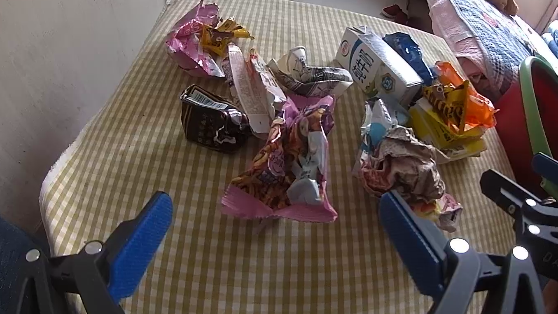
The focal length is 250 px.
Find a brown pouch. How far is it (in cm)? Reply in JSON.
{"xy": [213, 127], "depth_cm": 20.5}
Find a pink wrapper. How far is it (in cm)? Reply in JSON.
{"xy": [283, 168], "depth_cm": 16.8}
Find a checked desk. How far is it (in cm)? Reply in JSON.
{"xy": [237, 296], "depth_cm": 15.0}
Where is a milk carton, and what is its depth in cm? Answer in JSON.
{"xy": [377, 65], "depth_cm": 26.9}
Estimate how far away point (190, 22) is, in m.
0.275
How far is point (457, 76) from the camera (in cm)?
24.2
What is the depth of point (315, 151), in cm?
14.8
